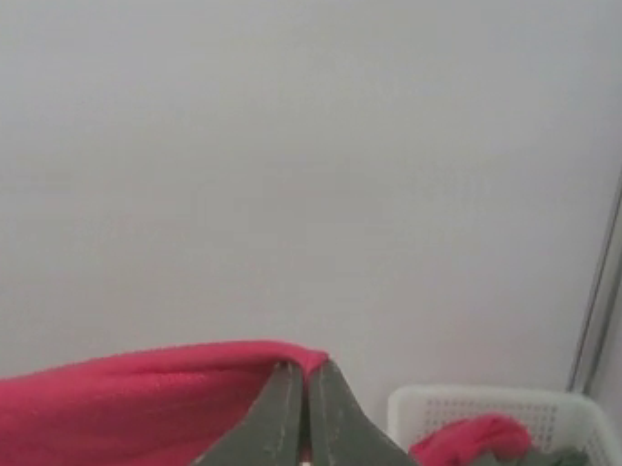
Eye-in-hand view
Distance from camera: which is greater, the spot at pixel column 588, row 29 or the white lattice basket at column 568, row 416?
The white lattice basket at column 568, row 416 is further away.

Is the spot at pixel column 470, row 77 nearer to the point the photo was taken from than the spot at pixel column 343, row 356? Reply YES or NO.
YES

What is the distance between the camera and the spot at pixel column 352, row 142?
I'd estimate 30.2 inches.

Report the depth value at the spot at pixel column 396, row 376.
About 36.1 inches.

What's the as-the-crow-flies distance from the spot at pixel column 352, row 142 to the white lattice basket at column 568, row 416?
I'd say 17.5 inches.

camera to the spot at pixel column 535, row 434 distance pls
The camera is 35.1 inches from the spot at pixel column 535, row 434.

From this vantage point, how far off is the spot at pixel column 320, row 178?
Close to 31.1 inches.

